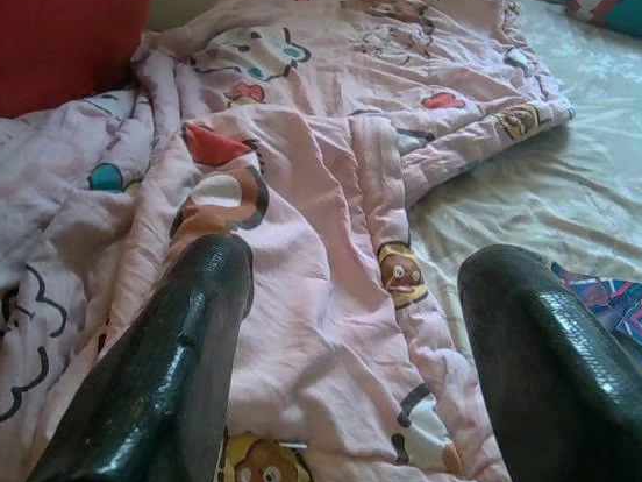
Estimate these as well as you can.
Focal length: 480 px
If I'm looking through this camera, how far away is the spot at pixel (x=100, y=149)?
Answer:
About 17.6 in.
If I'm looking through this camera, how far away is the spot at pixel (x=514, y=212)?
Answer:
About 22.3 in.
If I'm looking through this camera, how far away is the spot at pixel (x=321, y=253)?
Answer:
About 16.7 in.
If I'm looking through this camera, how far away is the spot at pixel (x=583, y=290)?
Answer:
About 18.9 in.
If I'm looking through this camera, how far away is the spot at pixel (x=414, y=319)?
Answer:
About 16.6 in.
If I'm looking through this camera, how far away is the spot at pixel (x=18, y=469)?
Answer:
About 11.9 in.
